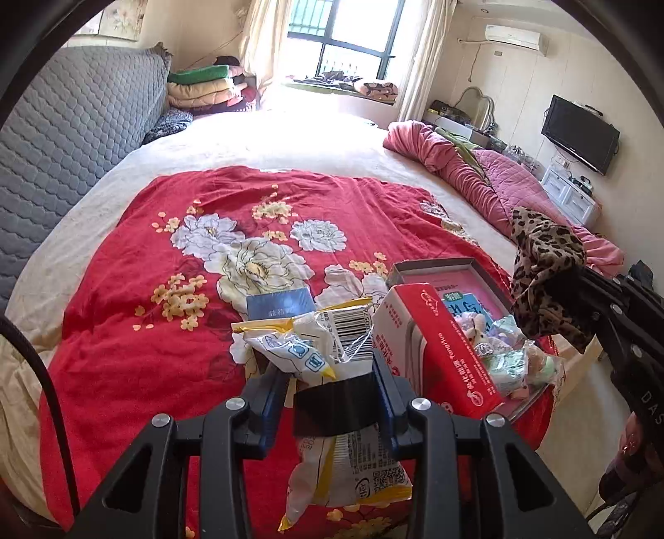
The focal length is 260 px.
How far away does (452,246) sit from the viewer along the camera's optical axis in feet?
1.755

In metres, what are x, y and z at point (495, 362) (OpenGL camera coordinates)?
(0.214, -0.093, -0.269)

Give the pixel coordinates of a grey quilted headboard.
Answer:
(74, 124)

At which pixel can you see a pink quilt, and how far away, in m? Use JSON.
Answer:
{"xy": [465, 178], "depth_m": 0.845}

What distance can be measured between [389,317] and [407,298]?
3.1 cm

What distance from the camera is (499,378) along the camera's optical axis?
0.246 m

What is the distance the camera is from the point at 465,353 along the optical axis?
0.240m

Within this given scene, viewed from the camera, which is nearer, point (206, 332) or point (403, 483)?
point (403, 483)

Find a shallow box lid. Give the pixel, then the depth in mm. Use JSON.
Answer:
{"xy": [473, 269], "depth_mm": 485}

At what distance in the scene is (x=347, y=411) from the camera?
90 mm

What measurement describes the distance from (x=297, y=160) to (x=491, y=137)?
8.620 feet

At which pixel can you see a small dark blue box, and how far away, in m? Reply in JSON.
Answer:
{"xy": [280, 304], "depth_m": 0.276}

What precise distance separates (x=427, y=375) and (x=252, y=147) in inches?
36.22

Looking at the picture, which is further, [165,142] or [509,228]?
[165,142]

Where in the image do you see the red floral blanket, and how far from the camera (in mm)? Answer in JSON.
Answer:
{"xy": [186, 248], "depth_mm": 390}

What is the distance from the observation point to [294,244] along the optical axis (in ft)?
1.470

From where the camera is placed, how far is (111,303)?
0.885 feet

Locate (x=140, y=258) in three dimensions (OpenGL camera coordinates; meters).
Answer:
(-0.321, 0.055, -0.345)

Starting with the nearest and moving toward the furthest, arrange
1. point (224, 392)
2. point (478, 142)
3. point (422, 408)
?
point (422, 408) → point (224, 392) → point (478, 142)

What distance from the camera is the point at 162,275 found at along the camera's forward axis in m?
0.334

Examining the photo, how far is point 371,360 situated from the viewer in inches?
4.00

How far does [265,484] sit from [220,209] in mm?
498
